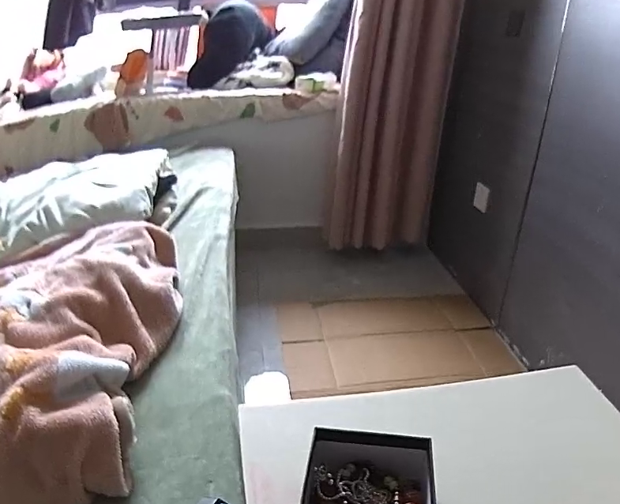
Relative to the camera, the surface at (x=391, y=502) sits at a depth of 34cm.
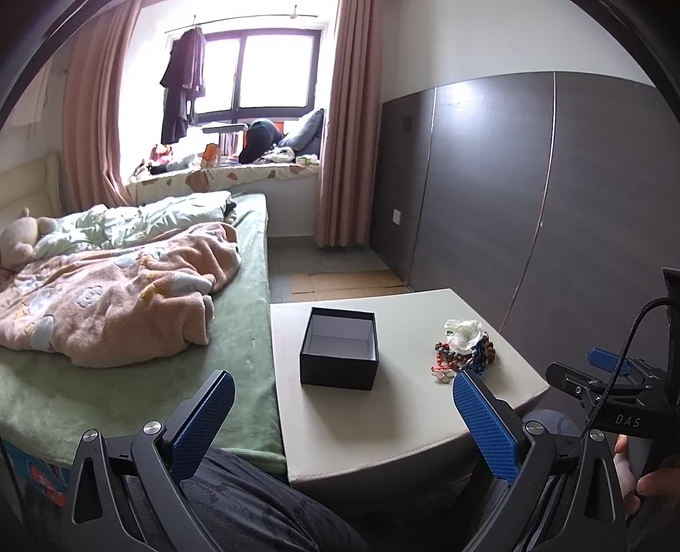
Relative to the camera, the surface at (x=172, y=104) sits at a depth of 130cm.
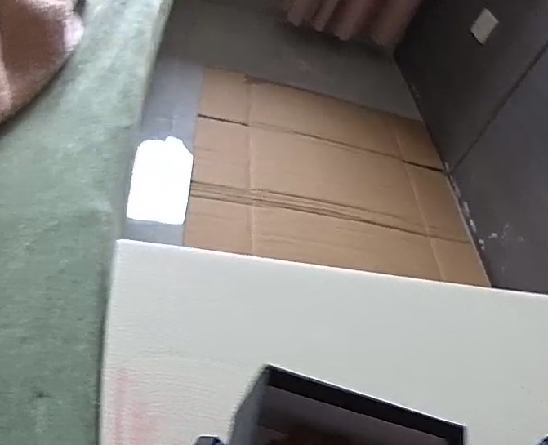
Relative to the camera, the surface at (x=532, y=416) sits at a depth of 29cm.
